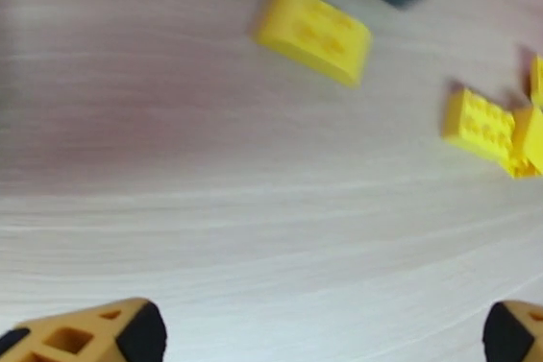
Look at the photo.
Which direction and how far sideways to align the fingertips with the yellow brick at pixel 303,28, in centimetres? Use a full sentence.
The lateral move that lines the hand up with the yellow brick at pixel 303,28 is 1.1 centimetres to the left.
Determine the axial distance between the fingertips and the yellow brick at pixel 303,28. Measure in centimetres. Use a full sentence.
Along the tool axis, the yellow brick at pixel 303,28 sits beyond the tool tip by 14.9 centimetres.
